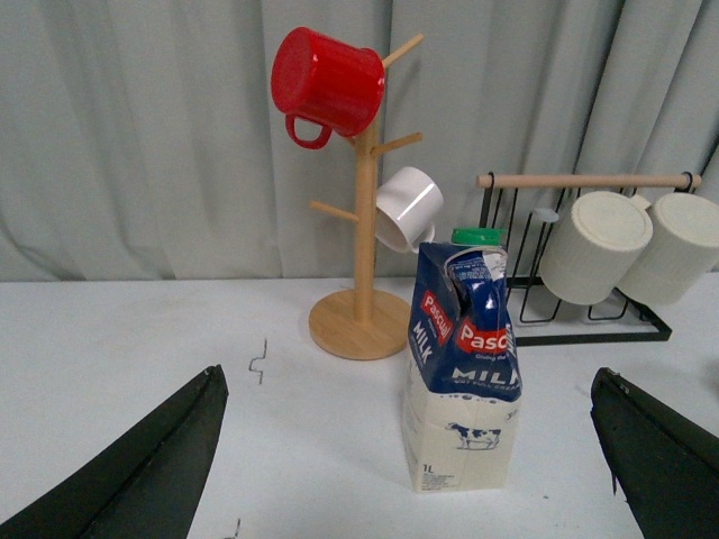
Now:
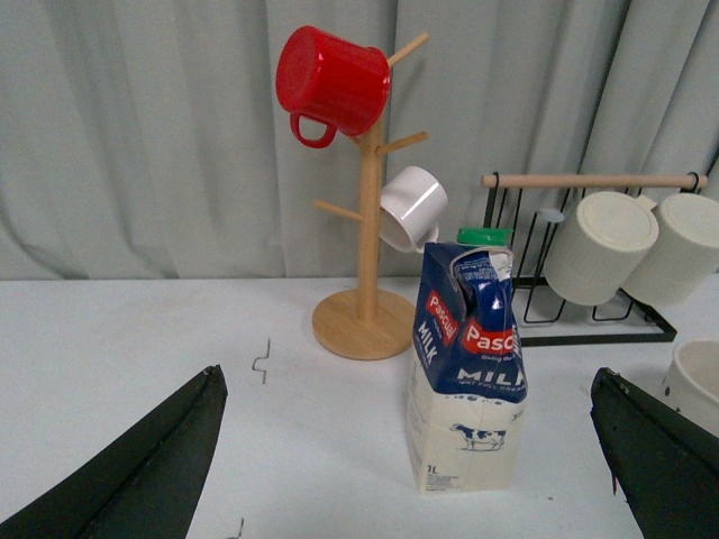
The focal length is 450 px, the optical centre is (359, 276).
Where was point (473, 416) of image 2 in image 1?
[468, 415]
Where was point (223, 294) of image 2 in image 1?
[219, 295]
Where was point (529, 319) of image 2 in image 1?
[525, 318]
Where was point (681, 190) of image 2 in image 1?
[675, 189]
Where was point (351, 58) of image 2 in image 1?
[345, 60]
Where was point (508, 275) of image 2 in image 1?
[502, 275]
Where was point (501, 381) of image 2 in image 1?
[495, 380]
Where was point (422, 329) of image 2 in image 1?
[418, 329]
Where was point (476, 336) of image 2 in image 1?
[470, 335]
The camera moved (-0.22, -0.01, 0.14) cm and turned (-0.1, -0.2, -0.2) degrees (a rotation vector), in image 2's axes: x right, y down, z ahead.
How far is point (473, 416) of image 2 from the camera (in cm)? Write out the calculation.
Same point in image 1: (468, 415)
Lens distortion: small
Corrected for the turn = (468, 415) rotated by (0.1, 0.2, 0.2) degrees = (469, 415)
Parallax in x = 469 - 473 = -4 px, too small to triangulate
Estimated depth ≈ 29.3 cm
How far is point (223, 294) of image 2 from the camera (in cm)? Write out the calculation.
Same point in image 1: (219, 295)
Lens distortion: small
Corrected for the turn = (219, 295) rotated by (0.1, 0.2, 0.2) degrees = (221, 294)
Parallax in x = 221 - 223 = -2 px, too small to triangulate
Estimated depth ≈ 57.9 cm
